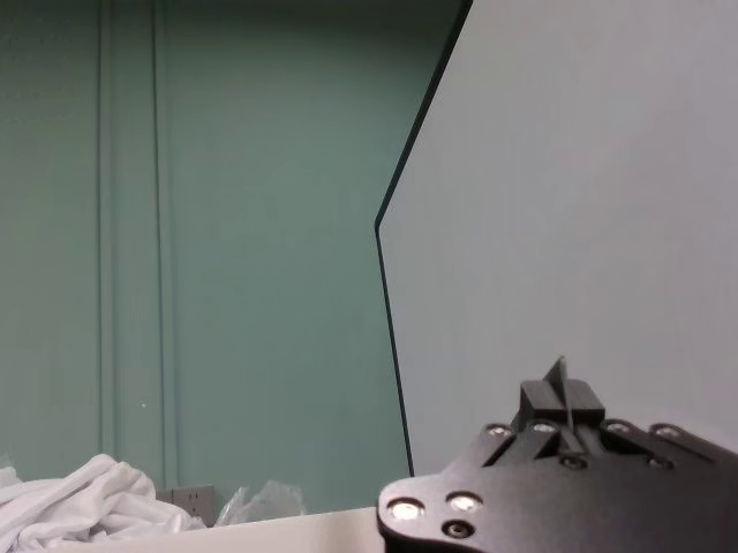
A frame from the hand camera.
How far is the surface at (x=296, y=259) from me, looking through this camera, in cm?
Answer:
166.1 centimeters.
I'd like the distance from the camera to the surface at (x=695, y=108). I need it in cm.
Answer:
31.0 centimeters.
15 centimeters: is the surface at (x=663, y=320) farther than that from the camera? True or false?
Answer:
True.
